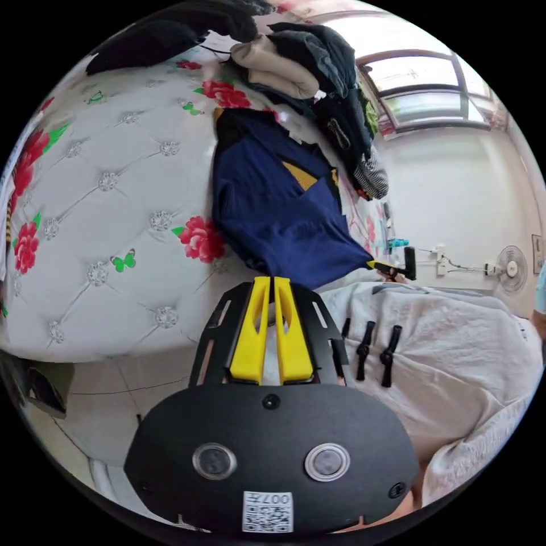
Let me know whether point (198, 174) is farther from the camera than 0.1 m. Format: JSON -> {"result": true}
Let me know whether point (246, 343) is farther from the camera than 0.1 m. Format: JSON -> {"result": false}
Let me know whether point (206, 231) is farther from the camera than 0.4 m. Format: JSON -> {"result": false}
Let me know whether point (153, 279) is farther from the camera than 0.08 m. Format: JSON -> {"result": true}
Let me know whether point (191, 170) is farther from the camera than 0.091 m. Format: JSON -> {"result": true}
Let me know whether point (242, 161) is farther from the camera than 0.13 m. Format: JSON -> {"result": true}
